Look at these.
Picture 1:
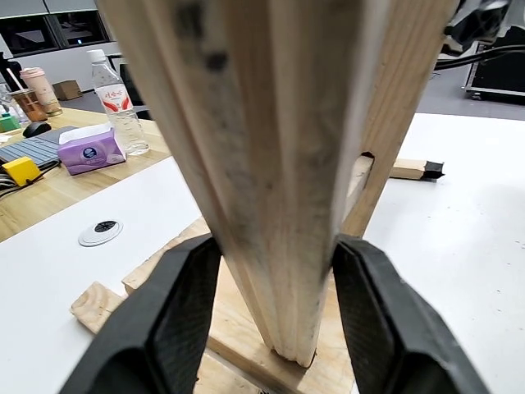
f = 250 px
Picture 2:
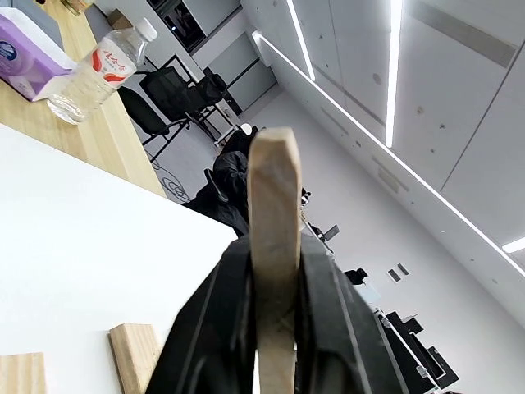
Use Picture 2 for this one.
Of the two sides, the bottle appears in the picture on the left.
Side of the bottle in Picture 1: left.
